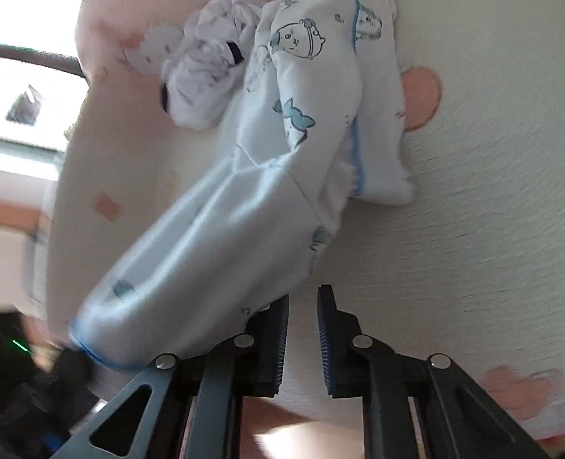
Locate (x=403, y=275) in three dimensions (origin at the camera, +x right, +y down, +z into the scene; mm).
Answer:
(83, 32, 162)

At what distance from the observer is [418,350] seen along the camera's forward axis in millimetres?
142

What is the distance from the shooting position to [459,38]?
5.36 inches

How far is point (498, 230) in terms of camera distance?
0.12 m

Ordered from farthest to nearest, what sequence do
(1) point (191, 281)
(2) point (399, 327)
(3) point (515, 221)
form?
(2) point (399, 327), (3) point (515, 221), (1) point (191, 281)

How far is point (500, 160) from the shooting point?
12.0 cm

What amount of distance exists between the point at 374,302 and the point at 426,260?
0.161ft

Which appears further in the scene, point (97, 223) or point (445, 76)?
point (97, 223)

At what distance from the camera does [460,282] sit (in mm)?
132

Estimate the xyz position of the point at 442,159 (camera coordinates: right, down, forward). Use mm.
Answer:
(111, -50, 151)

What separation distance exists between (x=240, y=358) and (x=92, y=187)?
0.50m

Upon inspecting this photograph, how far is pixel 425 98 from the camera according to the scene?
0.16m

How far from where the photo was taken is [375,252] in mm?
181

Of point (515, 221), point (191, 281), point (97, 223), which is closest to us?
point (191, 281)

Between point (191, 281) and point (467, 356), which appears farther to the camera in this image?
point (467, 356)

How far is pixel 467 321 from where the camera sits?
123 mm

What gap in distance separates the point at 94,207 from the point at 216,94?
0.31m

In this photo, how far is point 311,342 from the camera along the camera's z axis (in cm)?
20.8

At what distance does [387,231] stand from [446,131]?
0.291 feet

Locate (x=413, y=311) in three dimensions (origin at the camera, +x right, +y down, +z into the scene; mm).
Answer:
(88, 56, 151)

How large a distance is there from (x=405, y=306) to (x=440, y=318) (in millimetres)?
27

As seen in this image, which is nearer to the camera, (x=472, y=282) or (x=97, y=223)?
(x=472, y=282)
